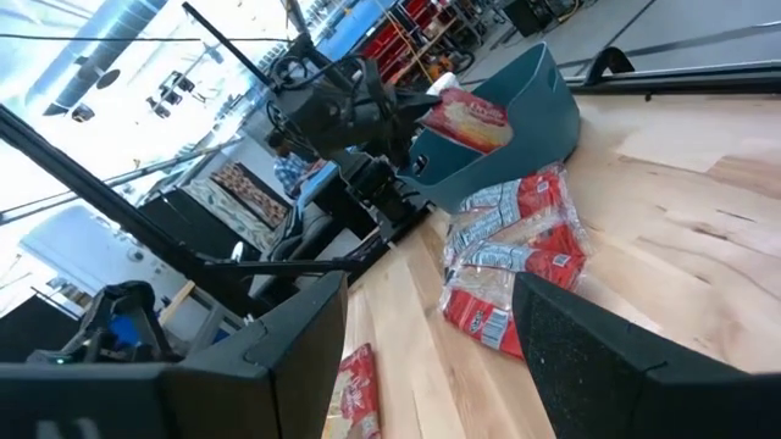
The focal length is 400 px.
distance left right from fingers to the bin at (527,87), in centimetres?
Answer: 15.0 cm to the right to line up with the bin at (527,87).
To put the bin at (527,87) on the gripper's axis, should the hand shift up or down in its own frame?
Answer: To aim directly at the bin at (527,87), the end effector must shift, in its own frame, up.
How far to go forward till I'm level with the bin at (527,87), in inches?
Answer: It's 16.4 in.
